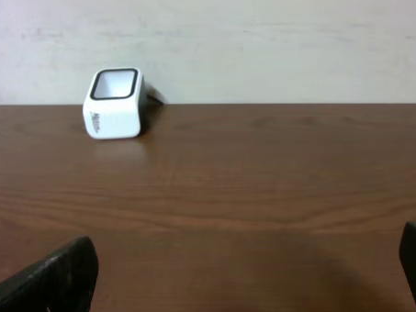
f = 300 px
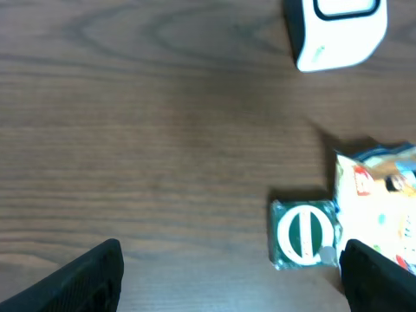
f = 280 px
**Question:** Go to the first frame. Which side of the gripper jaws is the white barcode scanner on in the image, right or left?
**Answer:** Left

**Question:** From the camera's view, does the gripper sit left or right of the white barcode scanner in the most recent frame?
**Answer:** Left

